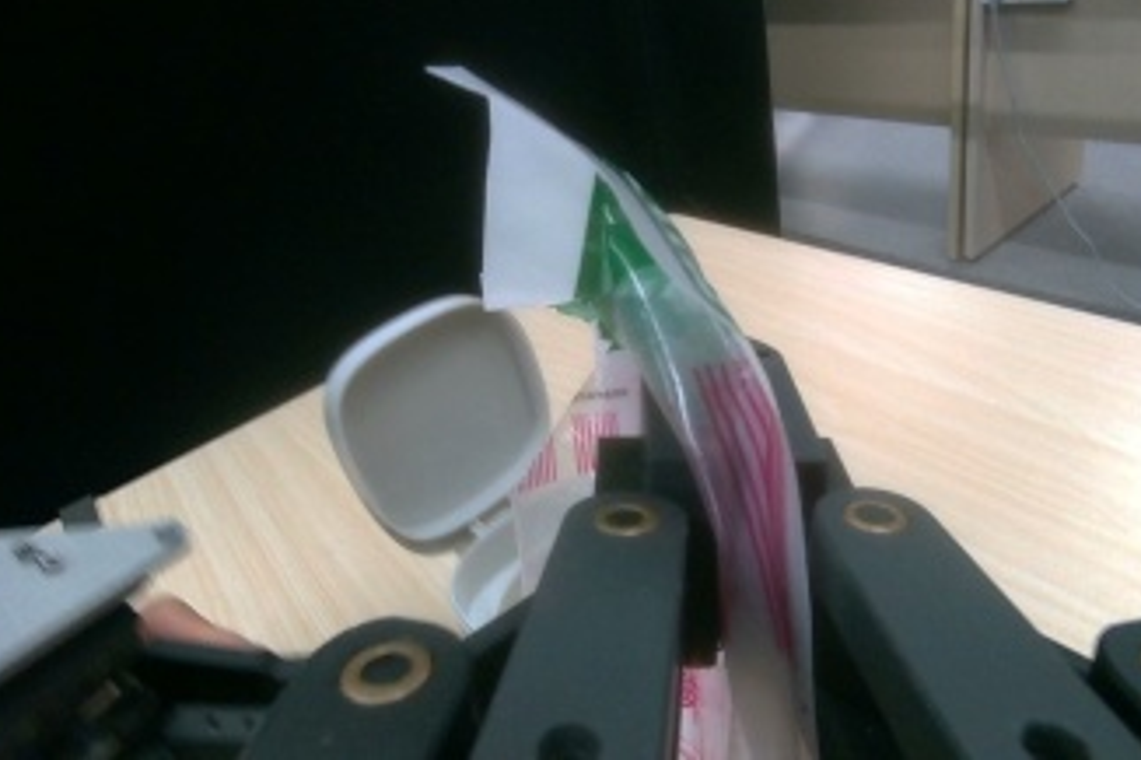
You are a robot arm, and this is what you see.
A grasp on the lid at 435,390 requires a jaw opening of about 7.4cm.
